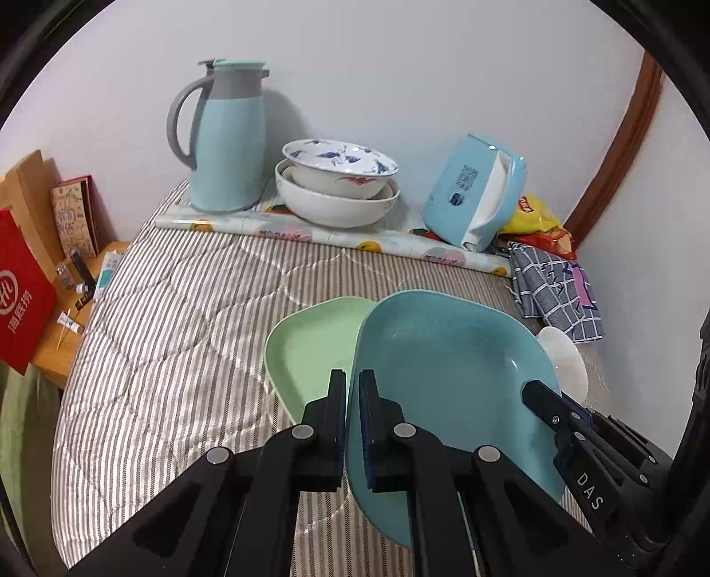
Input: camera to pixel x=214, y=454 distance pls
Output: Estimated at 0.065 m.
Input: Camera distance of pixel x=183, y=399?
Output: 0.213 m.
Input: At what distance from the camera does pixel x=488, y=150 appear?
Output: Its depth is about 0.340 m.
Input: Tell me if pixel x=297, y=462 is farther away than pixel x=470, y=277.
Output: No.
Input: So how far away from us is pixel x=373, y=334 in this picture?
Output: Approximately 0.150 m.
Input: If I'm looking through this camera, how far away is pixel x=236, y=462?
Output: Somewhere near 0.069 m.
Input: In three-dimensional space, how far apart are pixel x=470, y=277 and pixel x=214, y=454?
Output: Close to 0.448 m.
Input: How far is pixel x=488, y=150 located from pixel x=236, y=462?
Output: Around 0.476 m, point to point.
